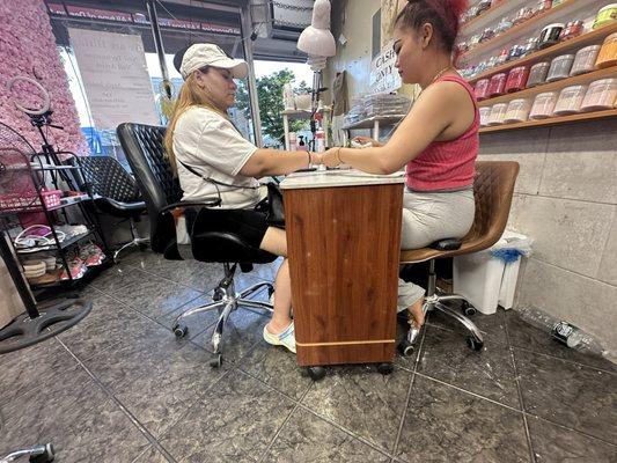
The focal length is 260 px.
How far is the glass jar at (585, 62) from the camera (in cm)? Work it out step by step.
Edge pixels: (570, 75), (600, 46)
Actual size ≈ 15.3 cm
Size in pixels = sqrt((600 - 570)^2 + (75 - 46)^2) = 42 px
Depth = focal length * actual size / size in pixels = 260 * 15.3 / 42 = 94.7 cm
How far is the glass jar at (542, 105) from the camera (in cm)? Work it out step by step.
Edge pixels: (543, 92), (543, 118)
Actual size ≈ 11.0 cm
Size in pixels = 118 - 92 = 26 px
Depth = focal length * actual size / size in pixels = 260 * 11.0 / 26 = 110.0 cm
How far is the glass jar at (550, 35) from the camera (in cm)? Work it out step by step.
Edge pixels: (538, 48), (563, 24)
Actual size ≈ 14.0 cm
Size in pixels = sqrt((563 - 538)^2 + (48 - 24)^2) = 35 px
Depth = focal length * actual size / size in pixels = 260 * 14.0 / 35 = 104.0 cm
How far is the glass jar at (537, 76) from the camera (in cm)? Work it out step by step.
Edge pixels: (548, 62), (526, 87)
Actual size ≈ 14.0 cm
Size in pixels = sqrt((548 - 526)^2 + (87 - 62)^2) = 33 px
Depth = focal length * actual size / size in pixels = 260 * 14.0 / 33 = 110.3 cm
